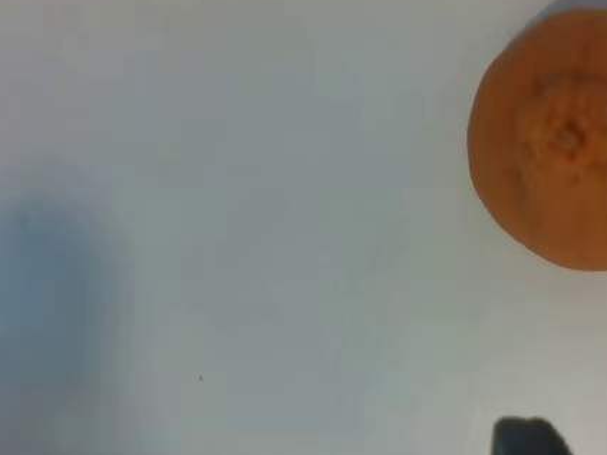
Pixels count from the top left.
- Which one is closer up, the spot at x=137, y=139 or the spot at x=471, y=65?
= spot at x=471, y=65
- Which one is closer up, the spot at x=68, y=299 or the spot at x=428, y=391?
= spot at x=428, y=391
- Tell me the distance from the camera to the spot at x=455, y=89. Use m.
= 0.330
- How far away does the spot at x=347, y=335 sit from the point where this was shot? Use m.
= 0.362
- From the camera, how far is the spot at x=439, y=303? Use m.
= 0.342
